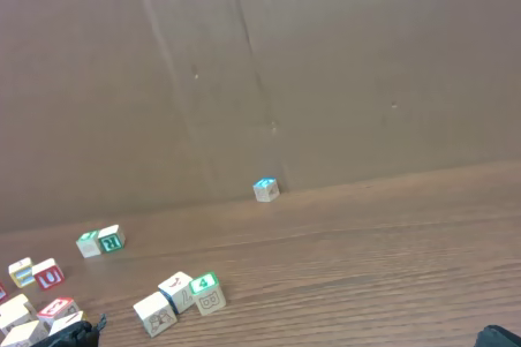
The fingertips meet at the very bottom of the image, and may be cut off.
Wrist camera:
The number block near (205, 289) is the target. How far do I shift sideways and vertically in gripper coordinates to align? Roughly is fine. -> 10 centimetres left, 17 centimetres down
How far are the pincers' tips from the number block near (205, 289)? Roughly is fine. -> 32 centimetres
